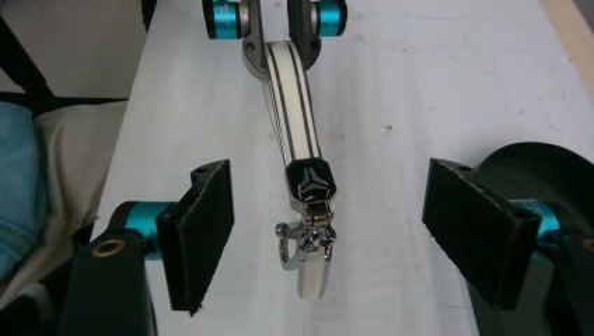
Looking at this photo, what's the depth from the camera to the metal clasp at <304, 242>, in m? It's 0.109 m away.
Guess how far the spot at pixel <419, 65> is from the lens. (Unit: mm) Somewhere near 348 mm.
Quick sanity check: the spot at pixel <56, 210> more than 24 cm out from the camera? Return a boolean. true
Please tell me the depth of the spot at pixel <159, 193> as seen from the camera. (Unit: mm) The camera is 257 mm from the spot at pixel <159, 193>.
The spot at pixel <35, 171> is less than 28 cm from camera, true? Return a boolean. false
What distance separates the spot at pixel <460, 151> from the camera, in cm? Around 30.1 cm.
